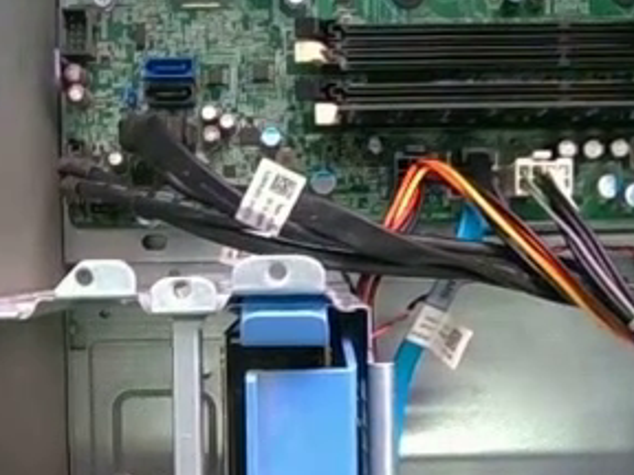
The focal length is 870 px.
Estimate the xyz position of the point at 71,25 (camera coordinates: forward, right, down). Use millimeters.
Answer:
(300, -84, -72)

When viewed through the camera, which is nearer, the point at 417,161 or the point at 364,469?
the point at 364,469

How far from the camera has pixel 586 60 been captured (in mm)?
299

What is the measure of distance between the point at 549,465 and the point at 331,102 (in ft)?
0.511

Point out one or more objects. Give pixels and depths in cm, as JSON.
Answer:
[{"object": "disk", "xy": [304, 432], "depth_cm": 16.2}]

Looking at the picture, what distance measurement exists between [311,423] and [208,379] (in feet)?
0.072

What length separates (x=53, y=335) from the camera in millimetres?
300

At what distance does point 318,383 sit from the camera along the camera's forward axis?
6.41 inches

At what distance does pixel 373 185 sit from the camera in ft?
0.993

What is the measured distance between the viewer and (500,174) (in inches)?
11.58

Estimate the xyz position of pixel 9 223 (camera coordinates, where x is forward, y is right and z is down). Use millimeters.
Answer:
(244, -87, -4)

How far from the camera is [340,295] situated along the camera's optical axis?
17.8cm

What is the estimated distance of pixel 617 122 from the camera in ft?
0.986

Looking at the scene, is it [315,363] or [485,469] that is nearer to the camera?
[315,363]

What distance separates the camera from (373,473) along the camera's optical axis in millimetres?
173

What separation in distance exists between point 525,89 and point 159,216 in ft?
0.430

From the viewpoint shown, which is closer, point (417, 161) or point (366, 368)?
point (366, 368)

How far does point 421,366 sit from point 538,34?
0.406ft
